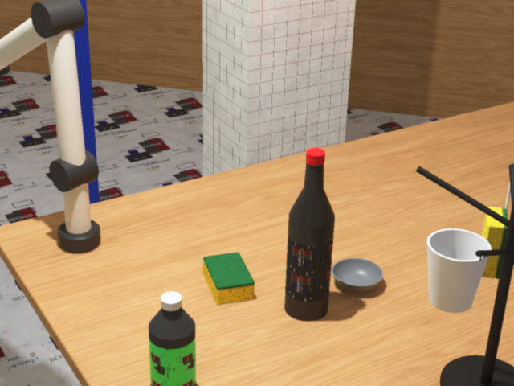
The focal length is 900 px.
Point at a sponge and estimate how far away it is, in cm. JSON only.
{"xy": [228, 277], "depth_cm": 157.6}
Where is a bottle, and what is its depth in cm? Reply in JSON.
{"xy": [172, 344], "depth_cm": 129.5}
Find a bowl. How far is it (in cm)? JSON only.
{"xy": [356, 274], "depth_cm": 165.3}
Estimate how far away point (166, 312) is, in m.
1.296
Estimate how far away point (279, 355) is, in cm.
144.7
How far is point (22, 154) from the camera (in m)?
3.604
